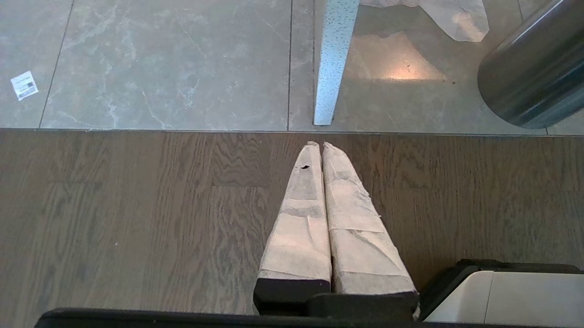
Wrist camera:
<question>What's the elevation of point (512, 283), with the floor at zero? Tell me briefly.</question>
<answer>Its height is 25.9 centimeters.</answer>
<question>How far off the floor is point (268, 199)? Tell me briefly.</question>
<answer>Its height is 0.0 centimeters.</answer>
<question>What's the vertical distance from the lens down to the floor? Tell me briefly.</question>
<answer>The camera is at 67.3 centimeters.</answer>
